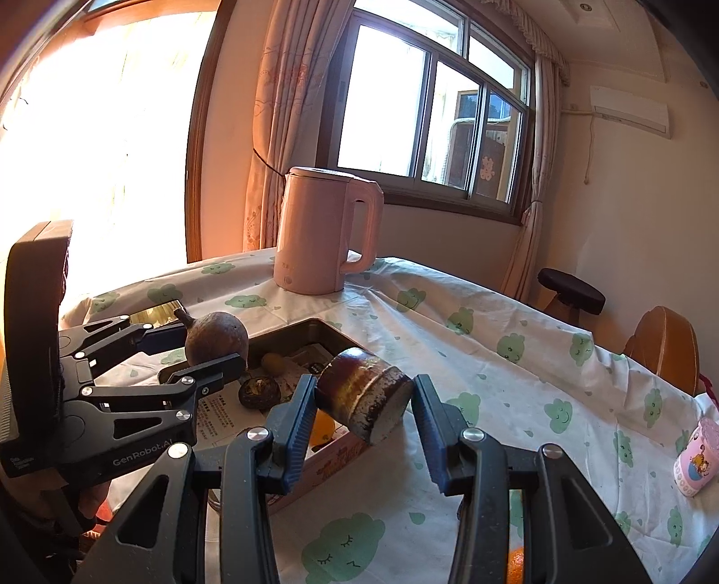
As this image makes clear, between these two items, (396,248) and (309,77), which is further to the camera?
(396,248)

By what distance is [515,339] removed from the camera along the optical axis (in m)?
0.374

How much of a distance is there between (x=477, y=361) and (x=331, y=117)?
44.80 inches

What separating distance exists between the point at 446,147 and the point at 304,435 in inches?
72.29

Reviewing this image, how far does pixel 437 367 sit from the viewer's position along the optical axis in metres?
0.335

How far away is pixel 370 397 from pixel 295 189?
0.406 m

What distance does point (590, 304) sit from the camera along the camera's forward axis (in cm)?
144.3

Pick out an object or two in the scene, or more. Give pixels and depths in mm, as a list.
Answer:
- tin tray [314,330]: 331 mm
- sugarcane chunk [364,395]: 98 mm

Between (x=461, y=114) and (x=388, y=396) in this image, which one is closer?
(x=388, y=396)

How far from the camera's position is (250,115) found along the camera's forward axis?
0.794 m

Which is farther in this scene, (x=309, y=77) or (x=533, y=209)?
(x=533, y=209)

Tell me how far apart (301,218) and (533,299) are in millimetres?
2392

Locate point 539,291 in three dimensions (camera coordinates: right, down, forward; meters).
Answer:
(1.578, -0.163, 2.095)

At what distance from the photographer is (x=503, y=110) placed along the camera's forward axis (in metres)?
1.526

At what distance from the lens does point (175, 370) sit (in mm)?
209

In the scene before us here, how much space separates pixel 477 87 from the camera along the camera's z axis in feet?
4.346

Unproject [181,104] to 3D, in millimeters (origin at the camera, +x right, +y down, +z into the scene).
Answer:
(-698, -792, 667)

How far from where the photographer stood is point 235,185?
924 millimetres
